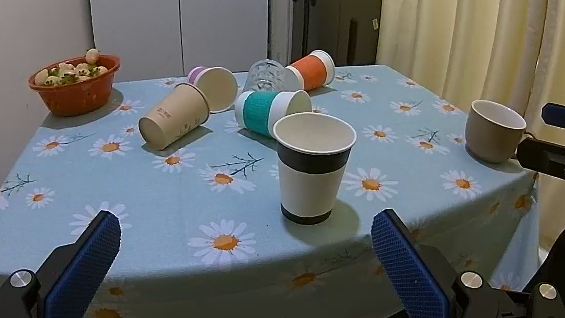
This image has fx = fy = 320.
Does the kraft cup seen at 182,110 appear somewhere other than right of the photo's centre? Yes
To make the black-banded white paper cup seen at 301,138's bounding box enclose the kraft cup seen at 182,110 as well, do you extend it on the left or right side? Left
